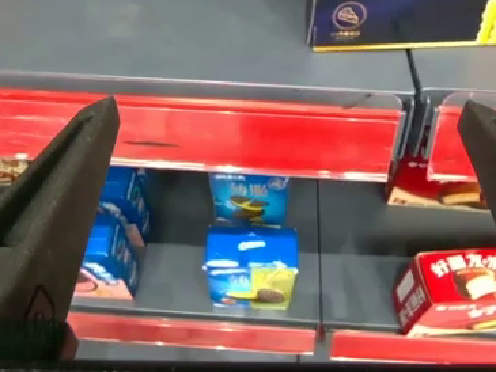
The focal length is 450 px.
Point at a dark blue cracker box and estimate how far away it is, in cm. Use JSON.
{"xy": [252, 196], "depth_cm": 54.7}
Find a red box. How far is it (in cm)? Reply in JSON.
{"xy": [457, 295], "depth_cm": 45.4}
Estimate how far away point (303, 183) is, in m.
0.650
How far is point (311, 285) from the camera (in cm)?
56.5
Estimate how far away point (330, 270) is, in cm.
57.7
